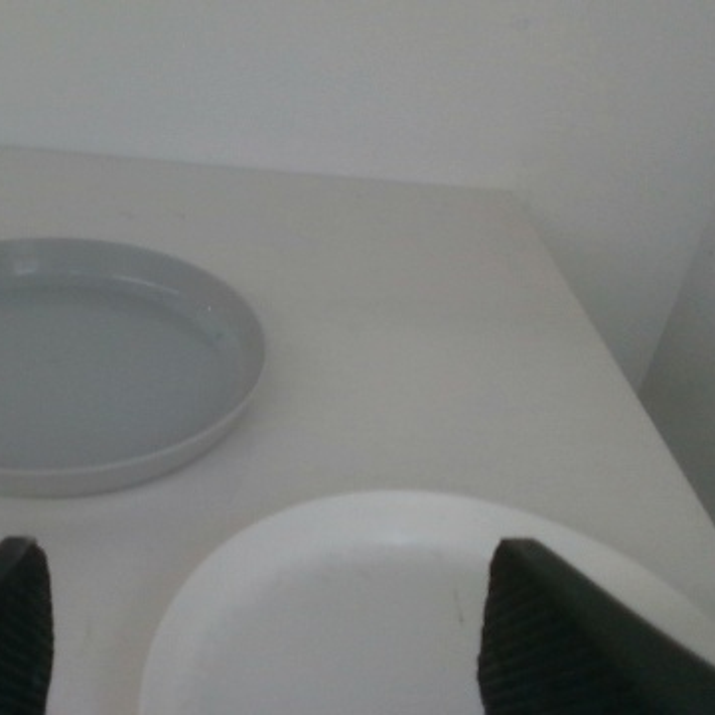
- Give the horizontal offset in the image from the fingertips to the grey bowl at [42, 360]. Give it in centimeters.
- 9.2 cm to the left, approximately.
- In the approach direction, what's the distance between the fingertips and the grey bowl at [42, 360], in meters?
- Estimated 0.286 m.
